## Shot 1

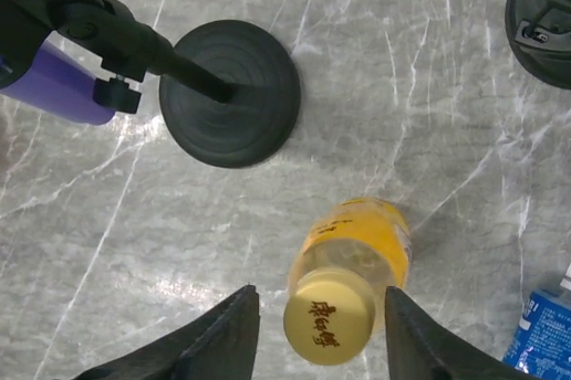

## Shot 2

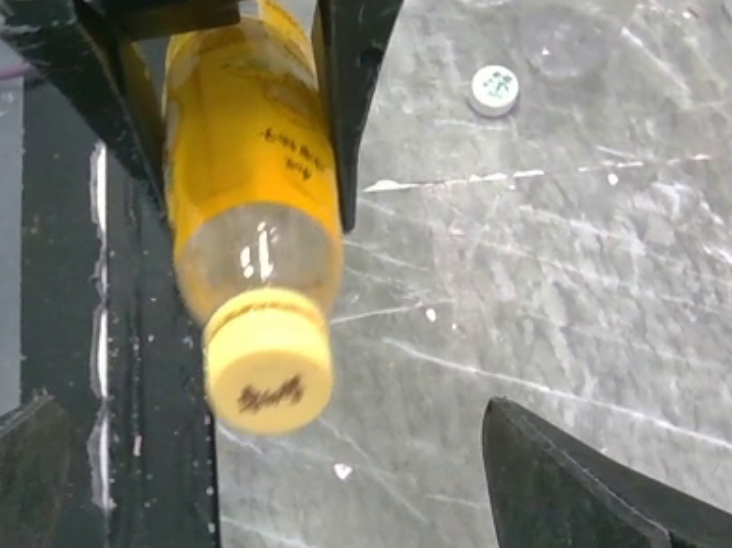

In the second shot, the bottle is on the left.
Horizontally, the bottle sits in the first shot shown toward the right.
